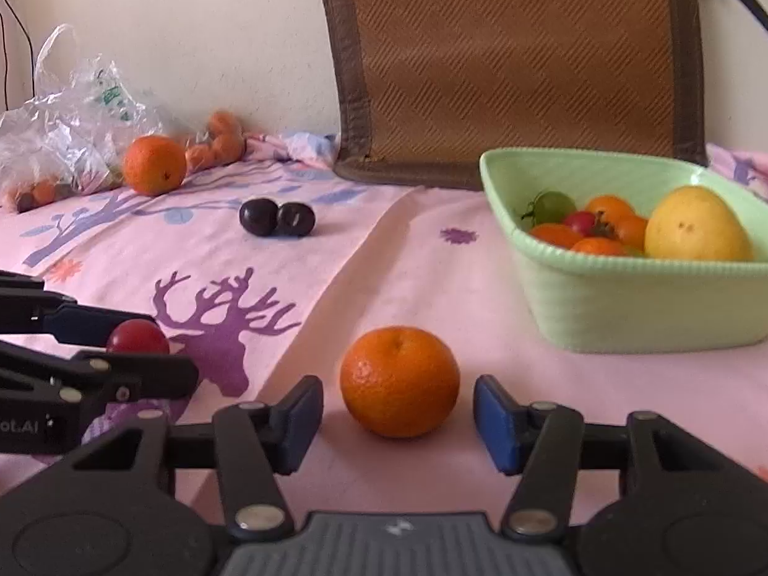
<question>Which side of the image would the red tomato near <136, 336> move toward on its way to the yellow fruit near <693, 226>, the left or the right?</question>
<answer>Right.</answer>
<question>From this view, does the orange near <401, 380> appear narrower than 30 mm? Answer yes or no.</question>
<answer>No.</answer>
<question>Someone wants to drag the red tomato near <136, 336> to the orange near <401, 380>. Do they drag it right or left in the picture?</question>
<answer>Right.</answer>
